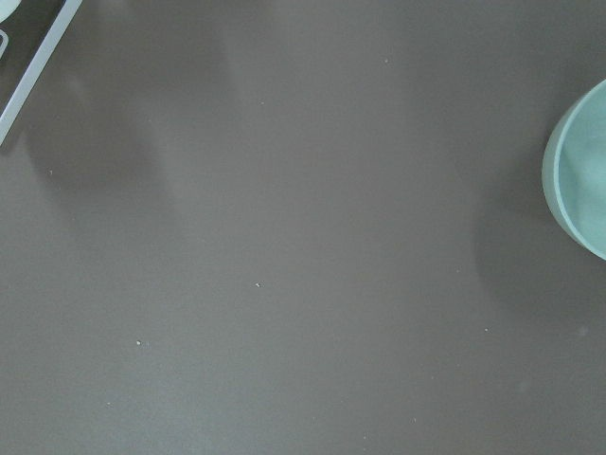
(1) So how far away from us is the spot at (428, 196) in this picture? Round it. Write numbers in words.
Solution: Fourteen inches
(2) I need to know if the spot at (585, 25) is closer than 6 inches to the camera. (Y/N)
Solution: N
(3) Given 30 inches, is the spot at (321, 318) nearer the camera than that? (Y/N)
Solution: Y
